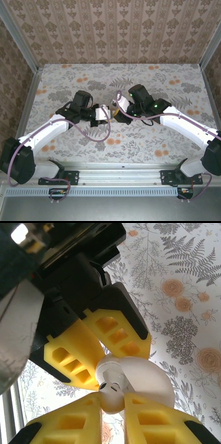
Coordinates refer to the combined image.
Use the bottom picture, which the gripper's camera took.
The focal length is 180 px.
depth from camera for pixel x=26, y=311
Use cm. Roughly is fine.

around 5 centimeters

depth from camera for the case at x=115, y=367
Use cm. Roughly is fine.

around 11 centimeters

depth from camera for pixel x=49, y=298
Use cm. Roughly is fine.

around 10 centimeters

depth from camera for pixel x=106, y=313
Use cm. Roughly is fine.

around 9 centimeters

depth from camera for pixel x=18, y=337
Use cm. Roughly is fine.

around 4 centimeters

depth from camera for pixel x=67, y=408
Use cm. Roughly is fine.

around 7 centimeters

